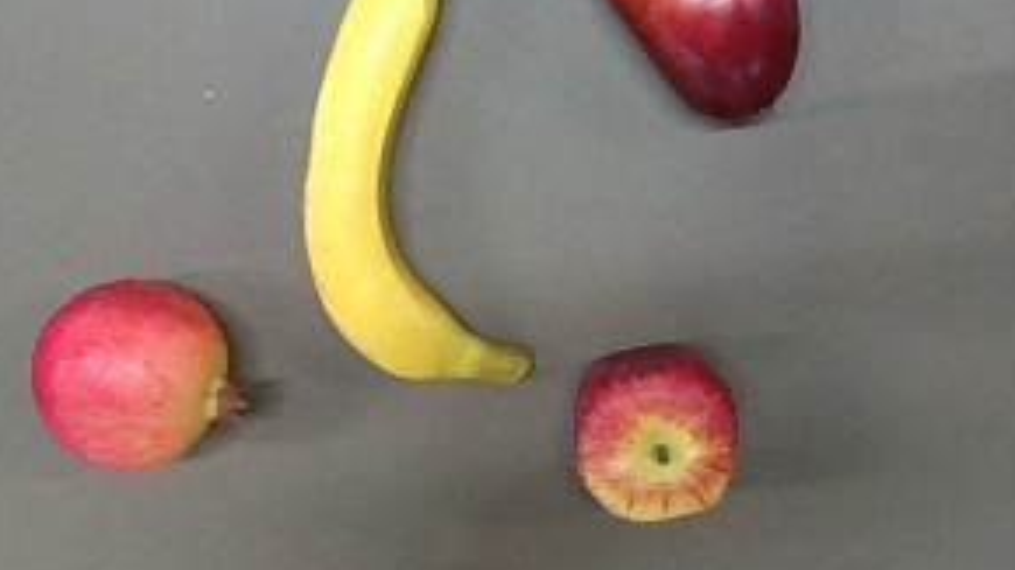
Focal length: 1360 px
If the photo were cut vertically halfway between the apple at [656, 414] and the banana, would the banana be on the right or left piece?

left

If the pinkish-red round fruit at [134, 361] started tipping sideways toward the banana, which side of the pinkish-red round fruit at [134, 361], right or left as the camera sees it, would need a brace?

right

